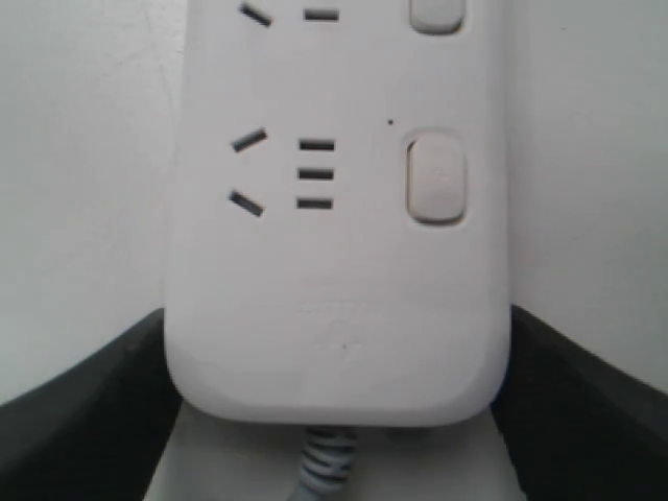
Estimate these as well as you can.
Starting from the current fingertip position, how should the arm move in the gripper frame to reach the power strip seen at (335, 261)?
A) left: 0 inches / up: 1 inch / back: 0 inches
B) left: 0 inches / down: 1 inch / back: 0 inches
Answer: A) left: 0 inches / up: 1 inch / back: 0 inches
